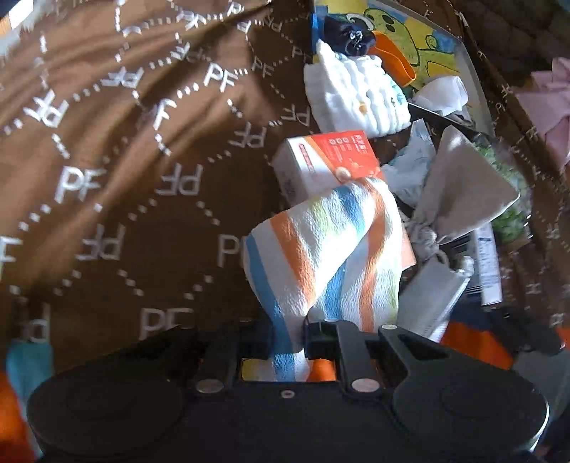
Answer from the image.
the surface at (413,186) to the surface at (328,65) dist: 15.6 centimeters
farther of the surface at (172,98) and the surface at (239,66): the surface at (239,66)
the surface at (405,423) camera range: 4.4 centimeters
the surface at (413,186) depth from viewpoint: 24.5 centimeters
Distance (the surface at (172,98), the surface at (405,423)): 23.9 centimeters
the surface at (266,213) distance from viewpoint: 21.3 centimeters
